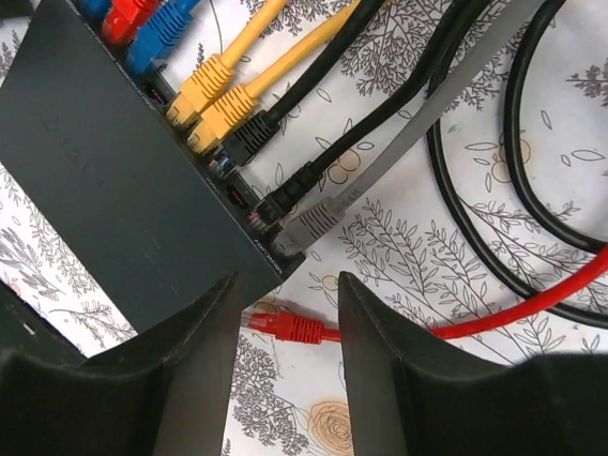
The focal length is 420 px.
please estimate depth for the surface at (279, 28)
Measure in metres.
0.166 metres.
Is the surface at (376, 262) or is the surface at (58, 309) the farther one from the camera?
The surface at (58, 309).
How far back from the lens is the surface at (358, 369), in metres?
0.100 metres.
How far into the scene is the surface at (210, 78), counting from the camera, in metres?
0.168 metres.
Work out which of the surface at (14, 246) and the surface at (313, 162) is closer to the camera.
The surface at (313, 162).
